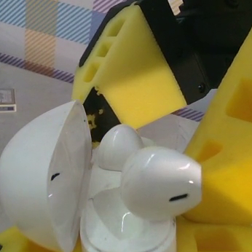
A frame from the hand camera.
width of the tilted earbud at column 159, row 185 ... 16 mm
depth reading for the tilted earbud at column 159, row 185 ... 52 mm
